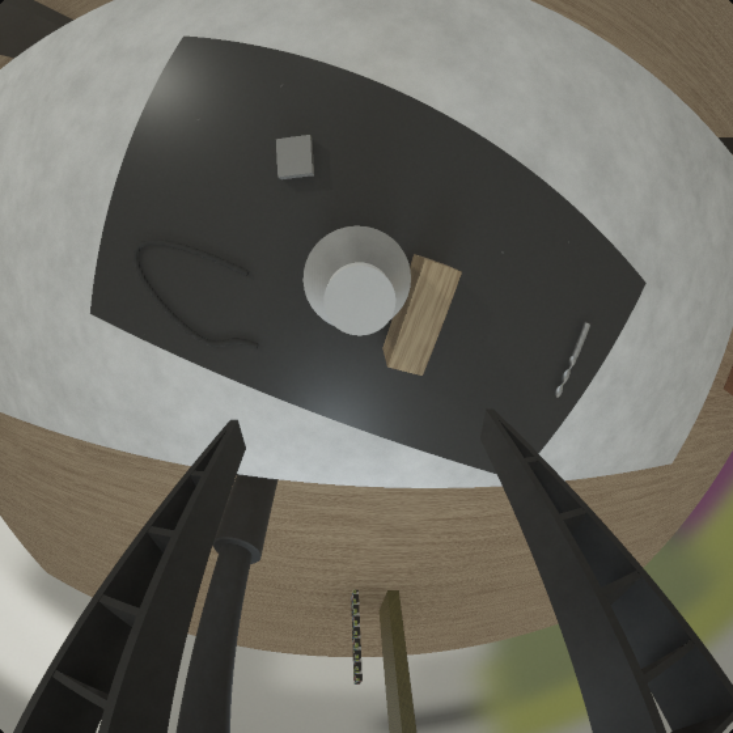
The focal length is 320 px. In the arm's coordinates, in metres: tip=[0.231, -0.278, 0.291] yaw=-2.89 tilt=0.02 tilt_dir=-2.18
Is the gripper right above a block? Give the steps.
Block: pixel (420, 316)
Spot straight below the gripper: (354, 294)
Gap right in the picture ≈ 0.057 m
Gap up in the picture ≈ -0.011 m
Picture right, in the arm's axes = (cos(yaw), sin(yaw)) = (cos(-2.89), sin(-2.89)) = (-0.969, -0.249)
Picture up, in the arm's axes = (-sin(yaw), cos(yaw)) = (0.249, -0.969)
Move = gap right * picture right + gap up * picture up = 0.057 * (-0.969, -0.249) + (-0.011) * (0.249, -0.969) = (-0.058, -0.004) m
New position = tip + move = (0.231, -0.278) + (-0.058, -0.004) = (0.173, -0.282) m
Distance to move = sqrt((-0.058)^2 + (-0.004)^2) = 0.058 m
Lined up (within 0.02 m)? 0.058 >= 0.02, so no
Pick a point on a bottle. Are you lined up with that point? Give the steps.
Bottle: pixel (356, 286)
Spot straight below the gripper: (354, 294)
Gap right in the picture ≈ 0.001 m
Gap up in the picture ≈ 0.042 m
Picture right, in the arm's axes = (cos(yaw), sin(yaw)) = (cos(-2.89), sin(-2.89)) = (-0.969, -0.249)
Picture up, in the arm's axes = (-sin(yaw), cos(yaw)) = (0.249, -0.969)
Move = gap right * picture right + gap up * picture up = 0.001 * (-0.969, -0.249) + 0.042 * (0.249, -0.969) = (0.009, -0.041) m
New position = tip + move = (0.231, -0.278) + (0.009, -0.041) = (0.240, -0.319) m
Distance to move = sqrt(0.009^2 + (-0.041)^2) = 0.042 m
Lined up (within 0.02 m)? 0.042 >= 0.02, so no
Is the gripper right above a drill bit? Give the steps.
Drill bit: pixel (573, 356)
Spot straight below the gripper: (354, 294)
Gap right in the picture ≈ 0.271 m
Gap up in the picture ≈ -0.074 m
Picture right, in the arm's axes = (cos(yaw), sin(yaw)) = (cos(-2.89), sin(-2.89)) = (-0.969, -0.249)
Picture up, in the arm's axes = (-sin(yaw), cos(yaw)) = (0.249, -0.969)
Move = gap right * picture right + gap up * picture up = 0.271 * (-0.969, -0.249) + (-0.074) * (0.249, -0.969) = (-0.281, 0.004) m
New position = tip + move = (0.231, -0.278) + (-0.281, 0.004) = (-0.050, -0.274) m
Distance to move = sqrt((-0.281)^2 + 0.004^2) = 0.281 m
Lined up (within 0.02 m)? 0.281 >= 0.02, so no
